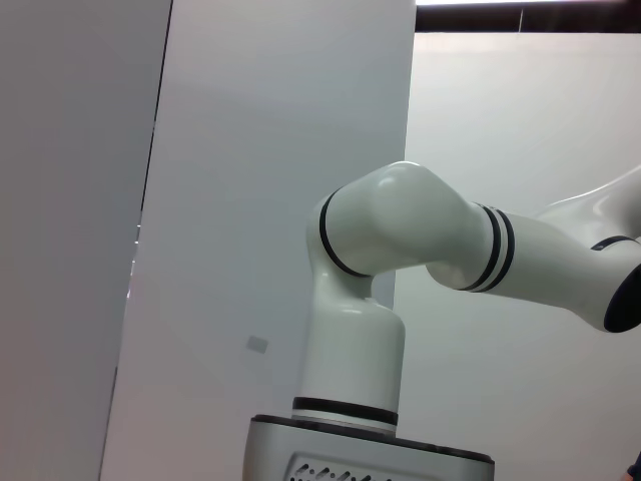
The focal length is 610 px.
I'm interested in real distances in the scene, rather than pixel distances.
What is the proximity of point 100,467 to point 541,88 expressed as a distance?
2.635 meters

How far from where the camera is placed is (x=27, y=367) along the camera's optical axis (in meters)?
0.694

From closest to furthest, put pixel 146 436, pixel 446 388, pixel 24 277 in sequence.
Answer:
pixel 24 277 → pixel 146 436 → pixel 446 388

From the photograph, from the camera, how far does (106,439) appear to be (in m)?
0.883

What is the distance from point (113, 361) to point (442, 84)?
237.4 centimetres

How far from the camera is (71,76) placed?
74.7 centimetres

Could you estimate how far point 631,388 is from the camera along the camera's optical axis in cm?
252.6

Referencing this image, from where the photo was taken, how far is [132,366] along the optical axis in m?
0.900

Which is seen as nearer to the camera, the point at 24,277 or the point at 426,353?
the point at 24,277

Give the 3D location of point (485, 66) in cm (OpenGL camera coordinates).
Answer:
(81.3, 84.0, -291.8)

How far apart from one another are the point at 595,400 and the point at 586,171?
99.3 cm

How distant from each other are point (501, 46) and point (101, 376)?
2.662m

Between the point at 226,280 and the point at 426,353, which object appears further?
the point at 426,353

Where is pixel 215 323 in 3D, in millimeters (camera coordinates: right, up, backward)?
(-147, -120, -913)

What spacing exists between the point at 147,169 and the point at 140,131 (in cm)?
5.9

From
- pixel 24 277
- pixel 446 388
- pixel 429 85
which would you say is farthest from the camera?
pixel 429 85

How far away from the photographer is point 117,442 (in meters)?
0.884

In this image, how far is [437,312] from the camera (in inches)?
101.12

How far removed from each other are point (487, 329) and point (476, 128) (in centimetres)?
92.7

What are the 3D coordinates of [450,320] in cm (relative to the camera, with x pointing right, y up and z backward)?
(56.9, -32.1, -255.5)

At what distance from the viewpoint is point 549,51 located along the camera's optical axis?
2937mm

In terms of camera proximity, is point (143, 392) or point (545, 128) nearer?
point (143, 392)

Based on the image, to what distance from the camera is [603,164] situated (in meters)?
2.759
